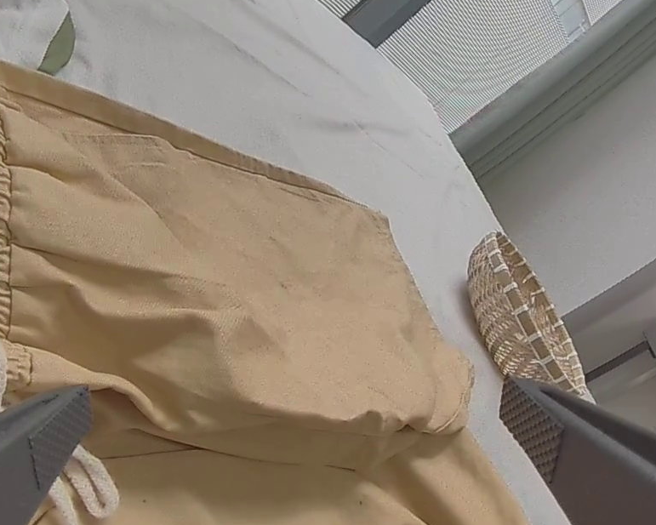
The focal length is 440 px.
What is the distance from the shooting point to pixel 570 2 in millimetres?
1432

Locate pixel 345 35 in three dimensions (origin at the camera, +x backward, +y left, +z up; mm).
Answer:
(-1058, -53, 593)

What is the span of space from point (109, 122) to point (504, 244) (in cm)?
66.1

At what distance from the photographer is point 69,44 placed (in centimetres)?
25.9

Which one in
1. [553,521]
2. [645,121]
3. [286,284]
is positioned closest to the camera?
[286,284]

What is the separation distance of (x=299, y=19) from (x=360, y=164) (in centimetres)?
40.6

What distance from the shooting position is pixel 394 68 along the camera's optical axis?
139.1 cm

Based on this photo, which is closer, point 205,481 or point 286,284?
point 205,481

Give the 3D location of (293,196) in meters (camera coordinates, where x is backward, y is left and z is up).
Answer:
(-0.414, 0.033, 0.062)

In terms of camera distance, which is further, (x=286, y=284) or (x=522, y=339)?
(x=522, y=339)

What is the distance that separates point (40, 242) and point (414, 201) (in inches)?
24.31

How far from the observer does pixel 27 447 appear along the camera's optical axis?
0.065 m

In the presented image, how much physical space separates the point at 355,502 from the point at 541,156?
2056 mm

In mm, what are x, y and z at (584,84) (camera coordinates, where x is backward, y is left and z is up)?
(-1702, -1162, 733)

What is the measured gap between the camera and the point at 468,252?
2.631 ft

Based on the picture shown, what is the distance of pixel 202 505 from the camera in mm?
198

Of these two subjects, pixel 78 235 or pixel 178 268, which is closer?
pixel 78 235

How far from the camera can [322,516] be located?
0.254 meters

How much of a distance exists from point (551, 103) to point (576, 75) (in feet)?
0.529

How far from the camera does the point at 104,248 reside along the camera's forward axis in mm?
165

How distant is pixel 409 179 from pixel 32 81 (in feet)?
2.073

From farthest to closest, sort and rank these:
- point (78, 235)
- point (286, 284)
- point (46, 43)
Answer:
point (286, 284) > point (46, 43) > point (78, 235)

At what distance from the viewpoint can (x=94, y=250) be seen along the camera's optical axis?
16.2 cm
